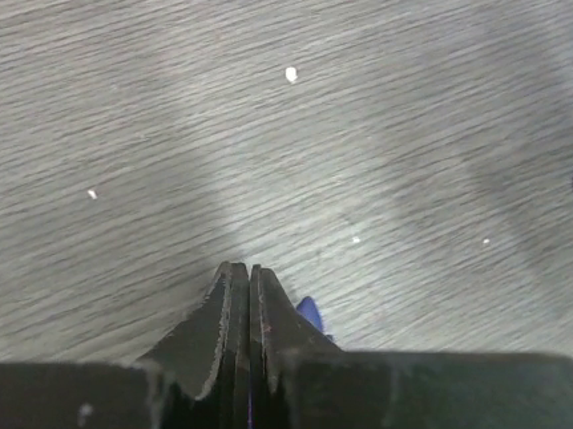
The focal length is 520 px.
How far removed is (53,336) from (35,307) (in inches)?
0.43

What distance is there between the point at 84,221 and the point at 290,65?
0.293 ft

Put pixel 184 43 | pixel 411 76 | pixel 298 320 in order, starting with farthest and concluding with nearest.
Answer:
pixel 411 76, pixel 184 43, pixel 298 320

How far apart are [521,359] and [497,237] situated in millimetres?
180

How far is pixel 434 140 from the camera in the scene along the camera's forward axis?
0.654 ft

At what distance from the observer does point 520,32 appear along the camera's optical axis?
213 millimetres

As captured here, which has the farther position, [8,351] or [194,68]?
[194,68]

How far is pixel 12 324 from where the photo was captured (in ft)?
0.516

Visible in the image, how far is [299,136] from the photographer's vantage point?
18.6 cm

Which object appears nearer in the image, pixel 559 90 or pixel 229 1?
pixel 229 1

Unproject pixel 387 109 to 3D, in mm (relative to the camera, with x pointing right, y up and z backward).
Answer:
(37, 39, -195)

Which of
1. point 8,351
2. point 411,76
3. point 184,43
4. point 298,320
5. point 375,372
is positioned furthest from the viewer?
point 411,76

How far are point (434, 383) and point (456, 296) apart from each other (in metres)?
0.173

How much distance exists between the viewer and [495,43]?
0.686 ft

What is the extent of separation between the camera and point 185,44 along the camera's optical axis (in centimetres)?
17.8

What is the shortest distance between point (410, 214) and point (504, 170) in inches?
1.74

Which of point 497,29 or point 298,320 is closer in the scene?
point 298,320

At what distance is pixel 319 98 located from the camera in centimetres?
18.9

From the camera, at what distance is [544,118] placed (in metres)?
0.213

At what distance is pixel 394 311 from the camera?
0.190 meters

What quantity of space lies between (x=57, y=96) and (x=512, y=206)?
170mm

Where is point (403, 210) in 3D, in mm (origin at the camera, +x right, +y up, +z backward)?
(43, 1, -194)

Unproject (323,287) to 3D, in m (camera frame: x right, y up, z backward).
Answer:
(0.013, -0.026, -0.184)
